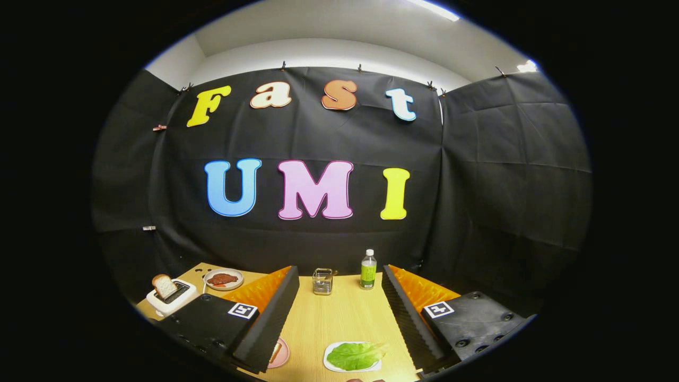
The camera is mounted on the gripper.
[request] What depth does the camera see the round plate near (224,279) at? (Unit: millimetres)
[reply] That's 571 millimetres.
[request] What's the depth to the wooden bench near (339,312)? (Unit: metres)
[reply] 0.49 metres from the camera.
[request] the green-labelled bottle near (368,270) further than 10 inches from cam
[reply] yes
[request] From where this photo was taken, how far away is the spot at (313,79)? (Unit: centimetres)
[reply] About 78 centimetres from the camera.
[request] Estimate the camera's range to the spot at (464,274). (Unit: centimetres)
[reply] I'd estimate 70 centimetres.
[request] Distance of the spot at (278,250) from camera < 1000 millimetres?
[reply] yes
